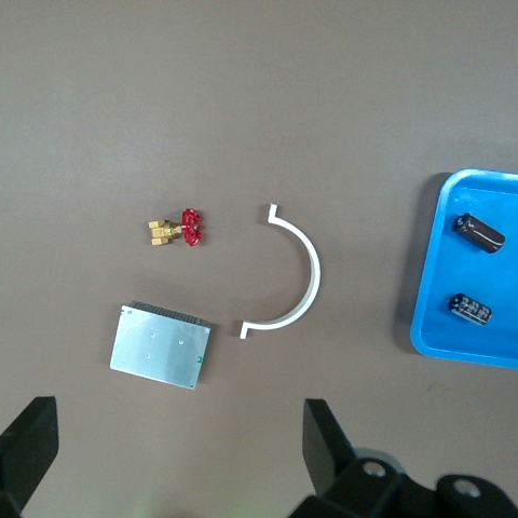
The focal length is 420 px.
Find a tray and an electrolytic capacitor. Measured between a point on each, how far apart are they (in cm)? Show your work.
Tray: pixel (506, 280), depth ≈ 59.3 cm
Electrolytic capacitor: pixel (473, 229), depth ≈ 56.1 cm
Offset across the image ≈ 9.8 cm
Depth offset = 59.3 − 56.1 = 3.2 cm
Total distance = √(offset across the image² + depth offset²) = √(9.8² + 3.2²) = 10.3 cm
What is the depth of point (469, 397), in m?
0.63
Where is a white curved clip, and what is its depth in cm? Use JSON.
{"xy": [273, 324], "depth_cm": 60.2}
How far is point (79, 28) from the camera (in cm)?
57.7
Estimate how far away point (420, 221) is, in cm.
59.0
